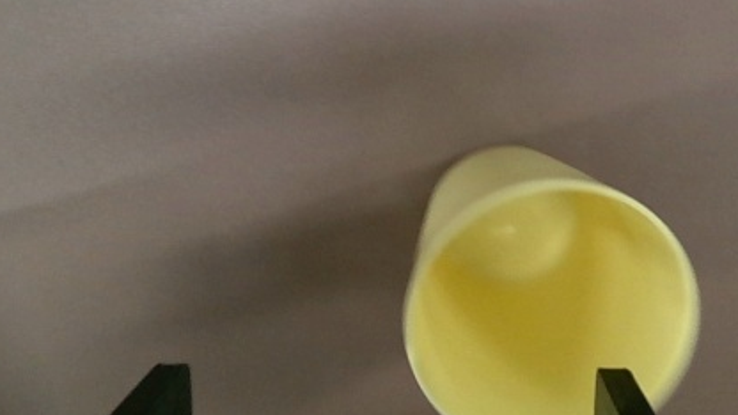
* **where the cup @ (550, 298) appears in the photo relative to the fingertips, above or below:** above
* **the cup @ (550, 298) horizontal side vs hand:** right
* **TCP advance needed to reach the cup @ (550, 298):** 82 mm
